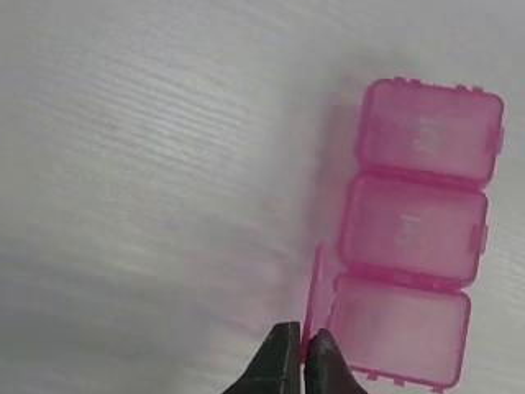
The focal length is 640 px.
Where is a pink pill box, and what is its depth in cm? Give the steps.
Position in the image: (396, 271)
Opposite edges: (376, 377), (432, 85)
Apparent span = √((432 − 376)² + (377 − 85)²) = 297 px
Physical span ≈ 8.7 cm
Distance from the camera = focal length × physical span / apparent span = 640 × 8.7 / 297 = 18.7 cm
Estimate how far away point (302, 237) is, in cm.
19.0
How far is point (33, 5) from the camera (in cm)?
15.8
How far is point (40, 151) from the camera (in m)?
0.16
